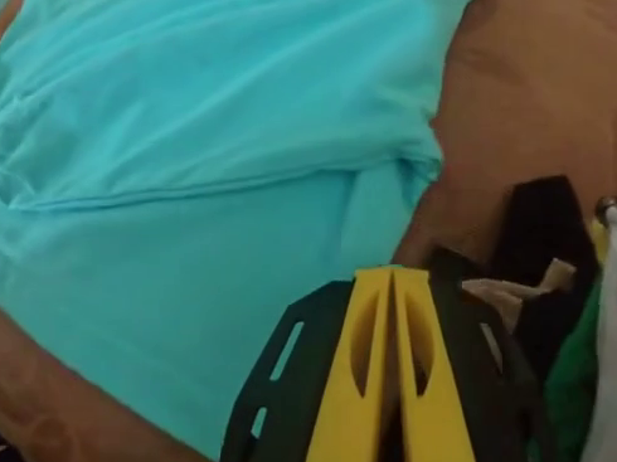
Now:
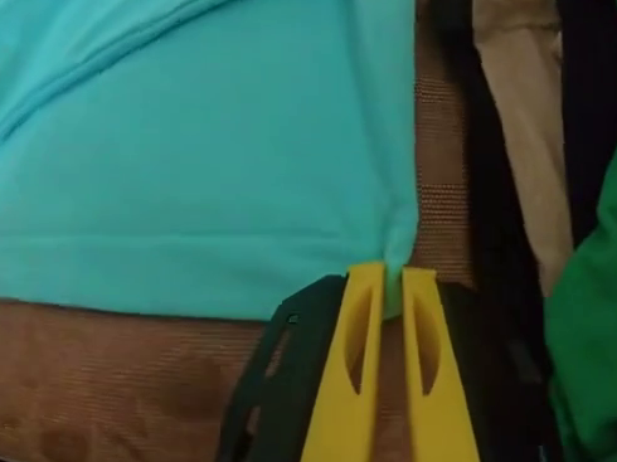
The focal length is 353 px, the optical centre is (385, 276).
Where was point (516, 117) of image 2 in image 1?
hidden
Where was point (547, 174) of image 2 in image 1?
hidden
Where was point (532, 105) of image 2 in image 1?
hidden
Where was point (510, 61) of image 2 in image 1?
hidden
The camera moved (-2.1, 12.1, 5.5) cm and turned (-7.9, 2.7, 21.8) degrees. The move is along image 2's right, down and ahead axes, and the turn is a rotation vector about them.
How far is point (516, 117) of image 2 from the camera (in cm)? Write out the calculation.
Same point in image 1: hidden, so can't triangulate
Depth ≈ 16.8 cm
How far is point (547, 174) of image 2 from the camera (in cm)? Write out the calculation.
Same point in image 1: hidden, so can't triangulate
Depth ≈ 16.6 cm
